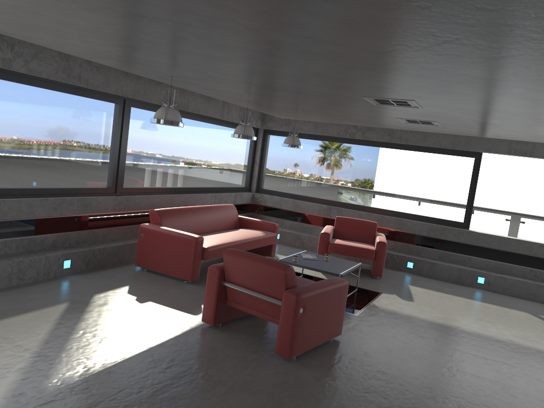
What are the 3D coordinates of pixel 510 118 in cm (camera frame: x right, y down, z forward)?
(264, -95, 521)

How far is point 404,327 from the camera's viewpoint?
230 inches

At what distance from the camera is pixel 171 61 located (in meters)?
4.44

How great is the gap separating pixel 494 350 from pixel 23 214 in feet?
19.2

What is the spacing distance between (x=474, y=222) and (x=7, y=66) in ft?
32.6

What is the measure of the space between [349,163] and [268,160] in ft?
6.48

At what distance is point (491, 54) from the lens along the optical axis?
2749 millimetres

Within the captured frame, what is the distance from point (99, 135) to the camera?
22.4ft

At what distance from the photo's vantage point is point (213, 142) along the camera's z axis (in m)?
9.45

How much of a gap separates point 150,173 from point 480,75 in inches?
229

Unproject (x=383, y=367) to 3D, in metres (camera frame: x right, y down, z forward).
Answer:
(1.09, 1.59, 4.58)

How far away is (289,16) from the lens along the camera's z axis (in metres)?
2.53

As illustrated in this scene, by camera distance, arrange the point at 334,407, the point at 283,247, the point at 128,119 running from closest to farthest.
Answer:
the point at 334,407 → the point at 128,119 → the point at 283,247

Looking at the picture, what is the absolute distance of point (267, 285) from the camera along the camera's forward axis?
459cm

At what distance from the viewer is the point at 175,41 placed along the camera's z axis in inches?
139

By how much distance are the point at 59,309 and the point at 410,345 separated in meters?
3.83

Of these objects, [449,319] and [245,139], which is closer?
[449,319]

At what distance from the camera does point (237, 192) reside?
10.5 meters

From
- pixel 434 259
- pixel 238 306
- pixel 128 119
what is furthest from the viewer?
pixel 434 259

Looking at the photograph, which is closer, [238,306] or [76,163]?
[238,306]

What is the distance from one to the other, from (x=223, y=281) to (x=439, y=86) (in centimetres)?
280

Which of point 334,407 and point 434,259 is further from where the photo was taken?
point 434,259

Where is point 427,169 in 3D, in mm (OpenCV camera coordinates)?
(3117, -685, 9419)
